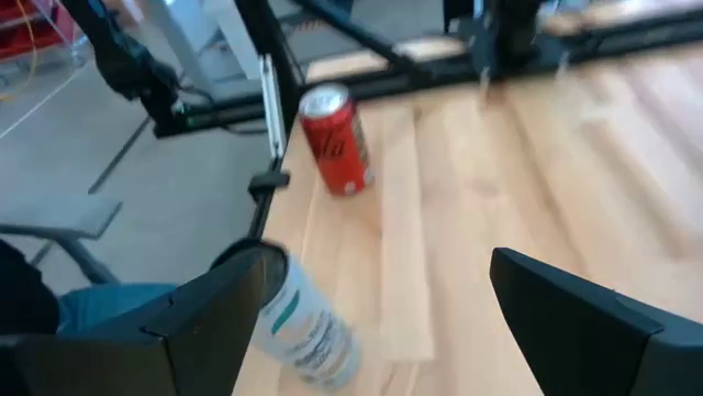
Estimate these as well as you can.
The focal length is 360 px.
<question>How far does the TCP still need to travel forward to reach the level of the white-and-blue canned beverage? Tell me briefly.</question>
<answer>86 millimetres along the approach axis.</answer>
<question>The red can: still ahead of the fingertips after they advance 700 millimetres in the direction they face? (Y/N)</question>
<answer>N.</answer>
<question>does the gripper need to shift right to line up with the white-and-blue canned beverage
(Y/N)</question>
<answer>N.</answer>
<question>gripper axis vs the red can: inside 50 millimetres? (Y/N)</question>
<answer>Y.</answer>
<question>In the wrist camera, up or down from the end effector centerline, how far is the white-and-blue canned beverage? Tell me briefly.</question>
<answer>Just 105 millimetres down.</answer>
